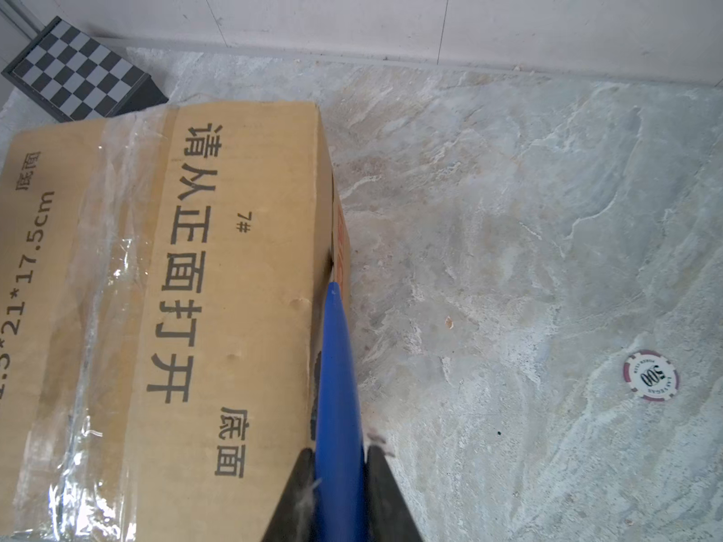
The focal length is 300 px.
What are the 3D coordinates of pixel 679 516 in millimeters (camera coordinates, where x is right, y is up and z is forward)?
(254, -185, 256)

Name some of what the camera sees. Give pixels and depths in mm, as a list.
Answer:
- blue knife [337,366]: 104 mm

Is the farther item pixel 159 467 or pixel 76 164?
pixel 76 164

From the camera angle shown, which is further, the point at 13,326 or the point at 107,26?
the point at 107,26

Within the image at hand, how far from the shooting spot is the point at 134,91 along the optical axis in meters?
0.409

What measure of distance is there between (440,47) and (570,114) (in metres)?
0.179

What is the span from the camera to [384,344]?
1.031ft

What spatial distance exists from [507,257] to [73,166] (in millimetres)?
363

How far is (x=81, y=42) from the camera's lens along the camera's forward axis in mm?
452

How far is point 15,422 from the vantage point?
0.424 feet

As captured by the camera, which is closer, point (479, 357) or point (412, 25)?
point (479, 357)

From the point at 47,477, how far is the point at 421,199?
36.0 cm

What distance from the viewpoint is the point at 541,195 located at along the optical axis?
13.92 inches

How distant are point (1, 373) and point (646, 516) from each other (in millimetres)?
455

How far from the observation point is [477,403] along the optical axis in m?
0.291

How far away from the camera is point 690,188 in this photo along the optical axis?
0.344 meters

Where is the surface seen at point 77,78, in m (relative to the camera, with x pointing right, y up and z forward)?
(-0.417, 0.264, 0.430)

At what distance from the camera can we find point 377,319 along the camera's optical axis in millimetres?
323
